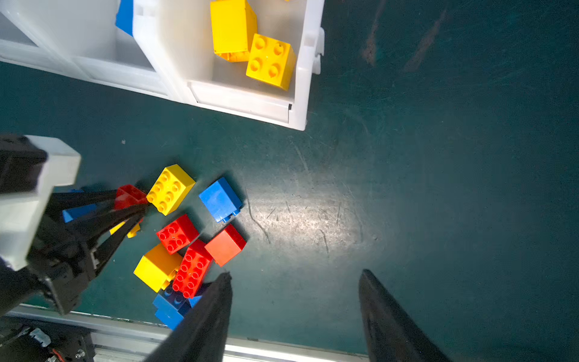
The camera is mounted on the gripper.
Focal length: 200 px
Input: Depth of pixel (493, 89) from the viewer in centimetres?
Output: Approximately 18.4 cm
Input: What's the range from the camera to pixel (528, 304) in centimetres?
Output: Approximately 21.6 cm
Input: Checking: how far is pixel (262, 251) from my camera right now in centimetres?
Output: Approximately 25.4 cm
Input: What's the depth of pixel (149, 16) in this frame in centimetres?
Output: Approximately 14.1 cm
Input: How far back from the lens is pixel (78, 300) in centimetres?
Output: Approximately 19.0 cm
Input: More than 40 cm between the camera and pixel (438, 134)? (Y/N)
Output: N
